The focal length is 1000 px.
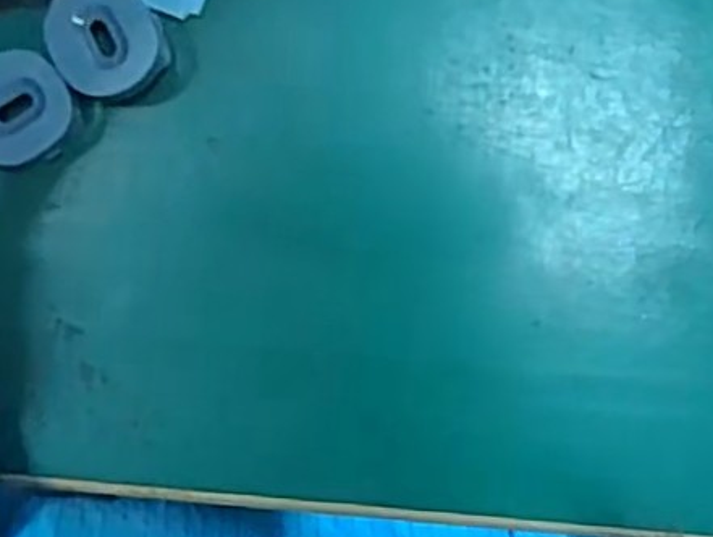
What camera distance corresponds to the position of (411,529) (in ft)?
0.951

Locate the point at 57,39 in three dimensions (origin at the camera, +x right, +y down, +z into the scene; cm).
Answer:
(-7.0, -5.4, 23.7)

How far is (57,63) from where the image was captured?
23.6cm

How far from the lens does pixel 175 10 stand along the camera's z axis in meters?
0.246

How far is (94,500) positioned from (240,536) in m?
0.041

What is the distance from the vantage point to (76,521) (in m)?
0.250

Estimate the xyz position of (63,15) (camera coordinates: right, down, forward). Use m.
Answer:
(-0.069, -0.059, 0.237)

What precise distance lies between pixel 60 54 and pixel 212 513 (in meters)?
0.127

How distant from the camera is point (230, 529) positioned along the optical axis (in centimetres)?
27.7

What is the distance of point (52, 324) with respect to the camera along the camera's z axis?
0.255m

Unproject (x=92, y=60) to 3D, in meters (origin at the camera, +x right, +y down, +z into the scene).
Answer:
(-0.062, -0.049, 0.238)

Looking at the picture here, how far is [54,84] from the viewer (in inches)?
9.36

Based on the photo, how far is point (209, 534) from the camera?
0.270 meters

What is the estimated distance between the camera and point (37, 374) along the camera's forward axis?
0.256 metres
